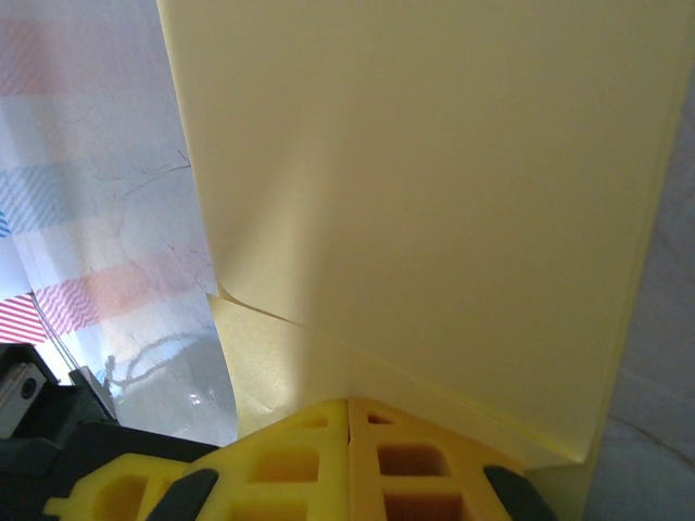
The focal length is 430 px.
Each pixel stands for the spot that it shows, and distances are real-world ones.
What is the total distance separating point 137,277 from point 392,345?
0.142 metres

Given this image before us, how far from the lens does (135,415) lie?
291 mm

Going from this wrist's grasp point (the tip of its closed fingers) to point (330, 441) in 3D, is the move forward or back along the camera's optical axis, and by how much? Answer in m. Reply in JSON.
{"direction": "back", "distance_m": 0.021}

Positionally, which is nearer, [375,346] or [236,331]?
[375,346]

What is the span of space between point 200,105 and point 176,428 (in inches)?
6.98

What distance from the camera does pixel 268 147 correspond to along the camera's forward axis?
8.5 centimetres

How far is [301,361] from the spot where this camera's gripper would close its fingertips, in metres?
0.018

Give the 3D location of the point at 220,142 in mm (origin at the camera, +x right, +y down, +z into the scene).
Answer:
(-28, -27, 97)

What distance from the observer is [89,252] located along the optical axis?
23.3 centimetres

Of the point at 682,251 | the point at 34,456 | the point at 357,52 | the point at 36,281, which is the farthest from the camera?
the point at 36,281

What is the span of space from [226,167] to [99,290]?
0.189m

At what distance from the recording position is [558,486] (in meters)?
0.062

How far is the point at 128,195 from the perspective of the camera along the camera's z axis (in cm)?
15.6

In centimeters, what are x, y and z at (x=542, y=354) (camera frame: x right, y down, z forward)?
(2.7, 1.2, 5.7)

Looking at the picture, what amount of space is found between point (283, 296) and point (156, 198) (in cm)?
6.7

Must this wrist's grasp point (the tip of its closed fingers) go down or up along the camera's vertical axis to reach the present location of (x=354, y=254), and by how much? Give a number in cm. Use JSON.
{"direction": "up", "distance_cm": 3.6}

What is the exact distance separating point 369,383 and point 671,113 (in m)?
0.065

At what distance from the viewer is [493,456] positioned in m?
0.065

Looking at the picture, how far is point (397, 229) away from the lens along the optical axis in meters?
0.068

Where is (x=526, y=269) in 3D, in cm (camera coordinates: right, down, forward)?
(2.4, 0.1, 5.5)

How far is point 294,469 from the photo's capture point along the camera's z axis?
0.073 meters

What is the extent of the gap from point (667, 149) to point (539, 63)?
0.016 meters

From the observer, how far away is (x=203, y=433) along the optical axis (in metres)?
0.185

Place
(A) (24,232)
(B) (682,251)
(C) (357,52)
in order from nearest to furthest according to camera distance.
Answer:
(B) (682,251) < (C) (357,52) < (A) (24,232)

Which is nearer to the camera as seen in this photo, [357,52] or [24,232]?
[357,52]

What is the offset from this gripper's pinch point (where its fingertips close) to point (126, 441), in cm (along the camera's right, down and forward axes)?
(-5.6, 1.0, 1.5)

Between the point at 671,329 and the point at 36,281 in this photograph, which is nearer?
the point at 671,329
